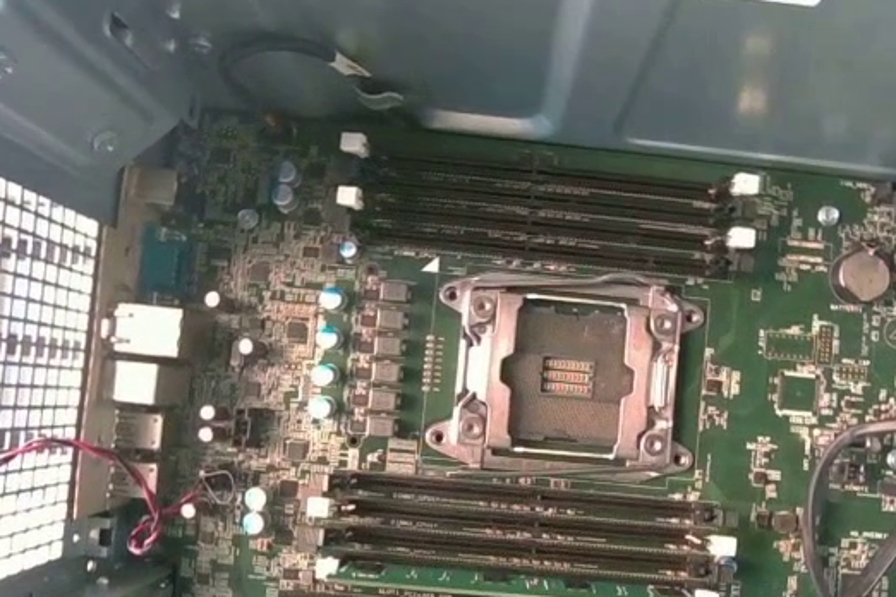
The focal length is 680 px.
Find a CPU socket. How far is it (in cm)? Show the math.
Position in the image: (569, 361)
Edges: (459, 366), (675, 379)
Size in the image = sqrt((675 - 459)**2 + (379 - 366)**2) = 216 px
True size ~ 8.3 cm
Distance from the camera = focal length * true size / size in the image = 680 * 8.3 / 216 = 26.1 cm
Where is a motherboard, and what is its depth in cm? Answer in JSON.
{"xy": [510, 378], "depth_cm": 26.2}
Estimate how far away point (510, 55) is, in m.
0.213
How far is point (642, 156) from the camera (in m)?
0.268
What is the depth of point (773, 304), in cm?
27.0
